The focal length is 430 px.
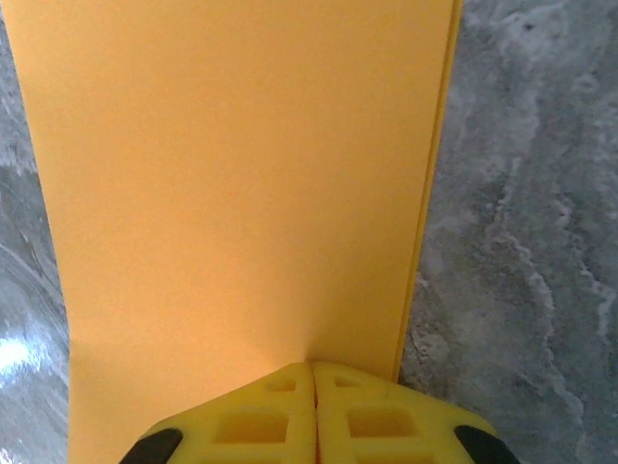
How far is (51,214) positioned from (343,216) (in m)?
0.087

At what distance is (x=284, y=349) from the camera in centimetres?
9.3

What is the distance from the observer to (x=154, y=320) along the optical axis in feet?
0.370

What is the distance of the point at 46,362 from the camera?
0.505 feet

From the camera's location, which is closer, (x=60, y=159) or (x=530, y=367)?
(x=530, y=367)

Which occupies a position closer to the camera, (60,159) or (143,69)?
(143,69)

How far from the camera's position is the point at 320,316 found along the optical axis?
0.085 metres

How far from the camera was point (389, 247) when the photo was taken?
0.238 ft

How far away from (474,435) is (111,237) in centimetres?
9.2

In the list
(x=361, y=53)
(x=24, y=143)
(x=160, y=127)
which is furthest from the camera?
(x=24, y=143)

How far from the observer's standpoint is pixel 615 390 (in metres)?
0.065

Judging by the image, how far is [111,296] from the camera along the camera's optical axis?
0.388 ft

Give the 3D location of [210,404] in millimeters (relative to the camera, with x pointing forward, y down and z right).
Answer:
(72, 29, -17)

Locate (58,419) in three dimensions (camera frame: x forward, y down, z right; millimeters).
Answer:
(168, 74, -98)

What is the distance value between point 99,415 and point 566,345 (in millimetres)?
148

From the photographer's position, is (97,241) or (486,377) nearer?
(486,377)

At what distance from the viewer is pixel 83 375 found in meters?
0.143

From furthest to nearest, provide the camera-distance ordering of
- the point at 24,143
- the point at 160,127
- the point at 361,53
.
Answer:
the point at 24,143 > the point at 160,127 > the point at 361,53

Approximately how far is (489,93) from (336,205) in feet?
0.097

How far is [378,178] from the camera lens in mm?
69

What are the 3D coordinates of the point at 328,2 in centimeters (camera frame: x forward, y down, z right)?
(6.2, -3.4, 0.3)

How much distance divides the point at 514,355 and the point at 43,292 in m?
0.135

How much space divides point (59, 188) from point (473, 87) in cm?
10.2
